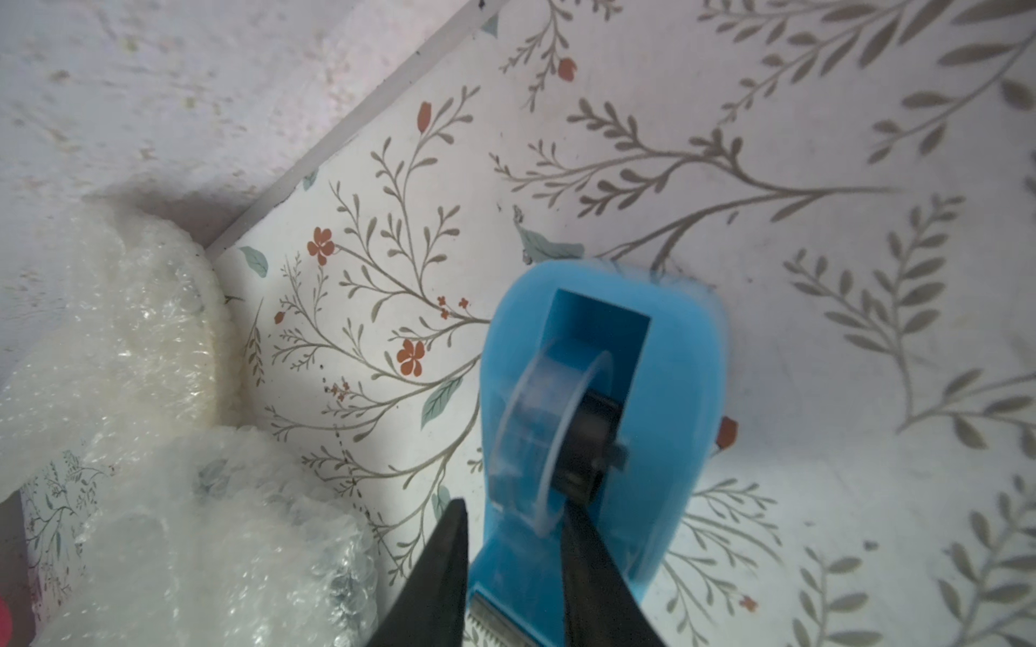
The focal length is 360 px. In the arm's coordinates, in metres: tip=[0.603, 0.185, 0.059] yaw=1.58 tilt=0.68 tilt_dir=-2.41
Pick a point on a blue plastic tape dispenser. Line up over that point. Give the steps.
Blue plastic tape dispenser: at (563, 410)
Spot straight below the gripper: (519, 520)
Gap right in the picture ≈ 0.017 m
Gap up in the picture ≈ 0.032 m
Picture right, in the arm's axes = (cos(yaw), sin(yaw)) = (cos(1.58), sin(1.58)) = (-0.009, 1.000)
Picture up, in the arm's axes = (-sin(yaw), cos(yaw)) = (-1.000, -0.009)
Move = gap right × picture right + gap up × picture up = 0.017 × (-0.009, 1.000) + 0.032 × (-1.000, -0.009) = (-0.032, 0.017) m
Goal = tip + move = (0.603, 0.185) + (-0.032, 0.017) = (0.571, 0.202) m
Length of the move = √((-0.032)² + 0.017²) = 0.036 m
Lined up before moving (within 0.02 m)? 0.036 ≥ 0.02, so no
